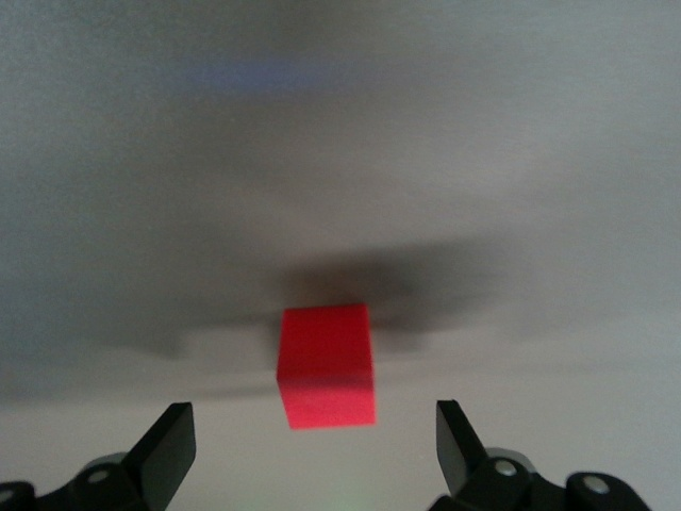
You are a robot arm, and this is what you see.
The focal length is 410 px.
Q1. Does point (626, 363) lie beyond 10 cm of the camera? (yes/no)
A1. Yes.

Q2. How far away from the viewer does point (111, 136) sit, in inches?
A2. 4.9 in.

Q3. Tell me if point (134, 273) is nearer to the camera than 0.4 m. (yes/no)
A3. Yes.

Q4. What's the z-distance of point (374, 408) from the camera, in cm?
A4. 15.8 cm.

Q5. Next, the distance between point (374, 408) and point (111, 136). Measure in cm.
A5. 13.0 cm.

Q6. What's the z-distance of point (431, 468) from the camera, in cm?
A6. 26.2 cm.

